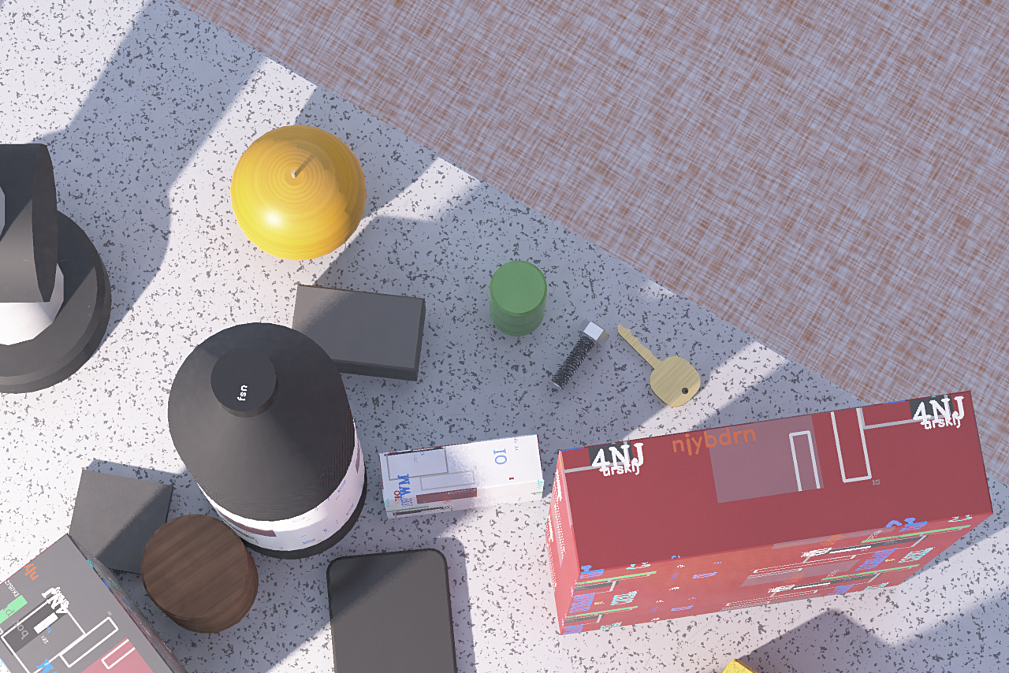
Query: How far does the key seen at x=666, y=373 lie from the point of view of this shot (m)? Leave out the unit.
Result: 1.53
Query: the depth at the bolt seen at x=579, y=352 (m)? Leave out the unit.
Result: 1.53
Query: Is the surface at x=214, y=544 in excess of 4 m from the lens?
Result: No.
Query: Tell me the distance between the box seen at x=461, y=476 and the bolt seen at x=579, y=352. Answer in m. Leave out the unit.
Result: 0.12
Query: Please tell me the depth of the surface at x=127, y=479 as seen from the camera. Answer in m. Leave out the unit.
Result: 1.52
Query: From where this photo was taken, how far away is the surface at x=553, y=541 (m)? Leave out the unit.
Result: 1.42
